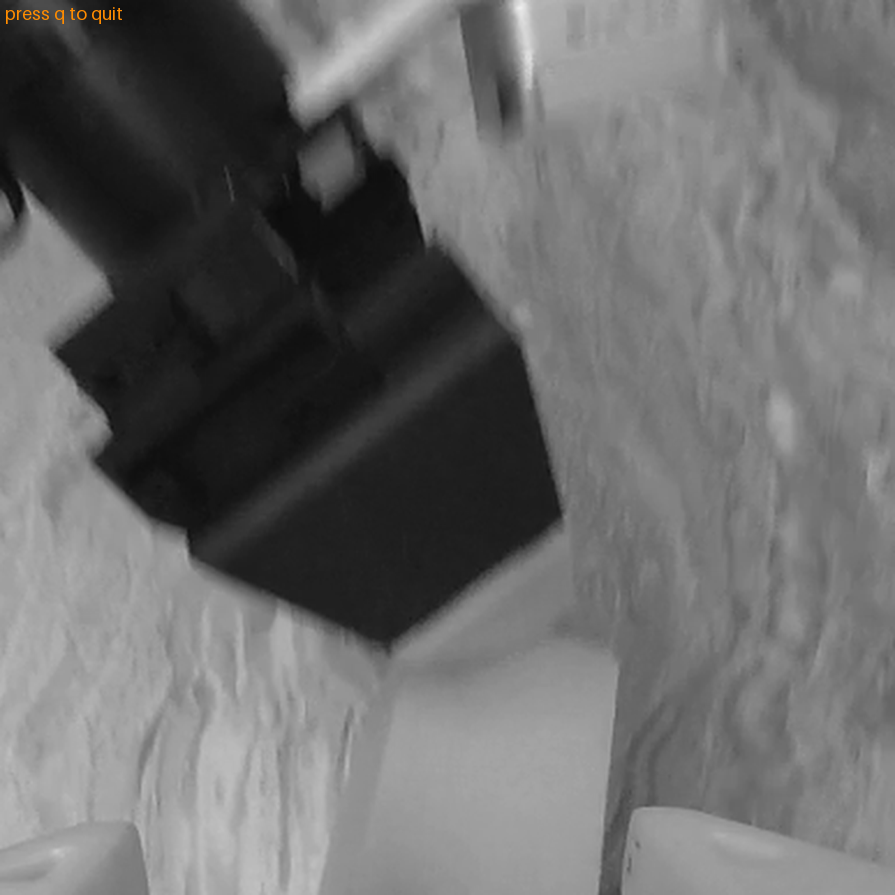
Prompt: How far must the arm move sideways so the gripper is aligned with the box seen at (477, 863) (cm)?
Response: 1.7 cm right.

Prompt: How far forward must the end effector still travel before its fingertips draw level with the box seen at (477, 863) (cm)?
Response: 4.5 cm.

